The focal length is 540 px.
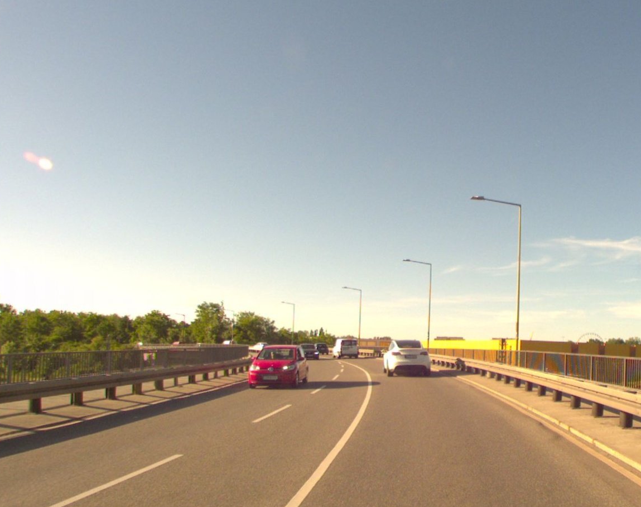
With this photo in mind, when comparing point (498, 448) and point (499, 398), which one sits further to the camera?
point (499, 398)

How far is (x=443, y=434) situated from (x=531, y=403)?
4.12 metres

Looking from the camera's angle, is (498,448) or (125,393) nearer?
(498,448)

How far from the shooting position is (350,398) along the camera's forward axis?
13963 mm

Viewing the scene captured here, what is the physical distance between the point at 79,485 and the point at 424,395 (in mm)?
9730

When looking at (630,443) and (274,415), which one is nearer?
(630,443)

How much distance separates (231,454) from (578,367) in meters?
14.3

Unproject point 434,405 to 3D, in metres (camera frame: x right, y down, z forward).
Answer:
(2.60, 3.37, 11.73)

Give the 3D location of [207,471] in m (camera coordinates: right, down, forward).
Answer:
(-1.27, 2.50, 6.39)

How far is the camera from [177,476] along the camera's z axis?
621cm

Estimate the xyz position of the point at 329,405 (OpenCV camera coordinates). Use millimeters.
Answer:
(255, 3470, 12520)

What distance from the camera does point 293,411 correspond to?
11.7 meters

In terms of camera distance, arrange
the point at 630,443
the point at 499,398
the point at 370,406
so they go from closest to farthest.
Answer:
the point at 630,443
the point at 370,406
the point at 499,398

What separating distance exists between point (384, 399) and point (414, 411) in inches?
103

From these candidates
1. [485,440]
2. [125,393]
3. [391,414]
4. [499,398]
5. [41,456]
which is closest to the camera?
[485,440]

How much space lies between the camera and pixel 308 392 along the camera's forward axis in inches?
628

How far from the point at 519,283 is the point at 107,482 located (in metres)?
23.8

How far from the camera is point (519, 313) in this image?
2618 centimetres

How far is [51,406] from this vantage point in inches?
500

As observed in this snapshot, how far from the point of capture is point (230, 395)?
1606cm

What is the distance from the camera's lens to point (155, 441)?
8.54 meters

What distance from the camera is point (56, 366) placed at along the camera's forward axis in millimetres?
17320

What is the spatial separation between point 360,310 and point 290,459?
66.4 meters
